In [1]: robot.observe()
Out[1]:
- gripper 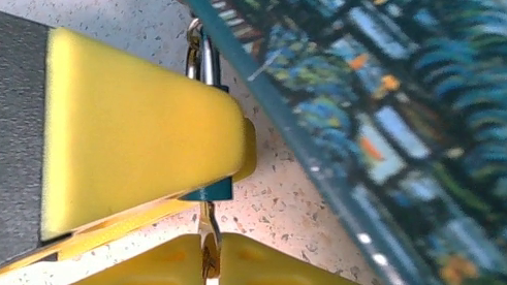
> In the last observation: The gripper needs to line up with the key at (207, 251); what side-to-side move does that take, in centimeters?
Left by 0.1 cm
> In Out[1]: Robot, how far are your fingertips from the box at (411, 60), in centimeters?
6.3 cm
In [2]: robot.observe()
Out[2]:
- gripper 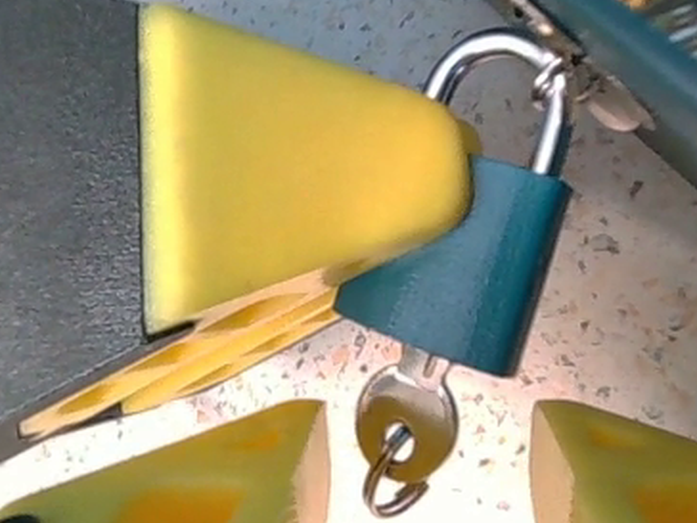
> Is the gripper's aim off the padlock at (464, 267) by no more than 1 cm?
Nope
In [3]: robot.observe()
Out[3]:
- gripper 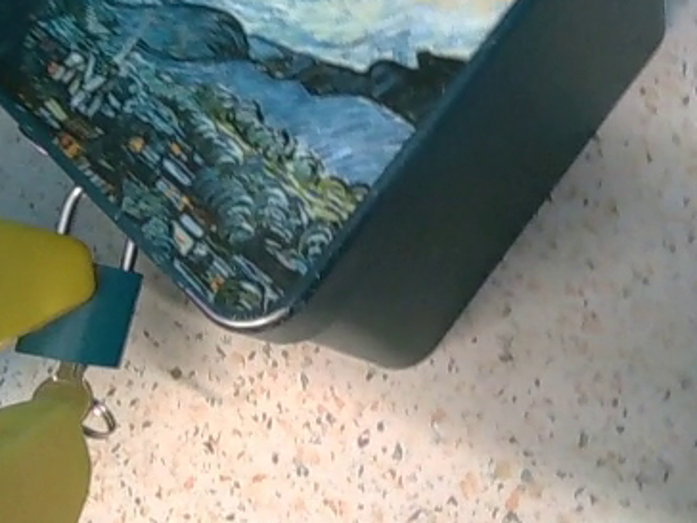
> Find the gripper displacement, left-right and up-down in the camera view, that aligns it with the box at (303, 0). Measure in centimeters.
Left by 2.5 cm / up by 3.3 cm
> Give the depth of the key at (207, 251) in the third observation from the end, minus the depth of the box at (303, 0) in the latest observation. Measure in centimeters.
-7.2 cm
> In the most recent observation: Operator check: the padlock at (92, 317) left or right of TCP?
Left
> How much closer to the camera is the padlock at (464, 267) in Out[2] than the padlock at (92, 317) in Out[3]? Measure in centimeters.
9.6 cm
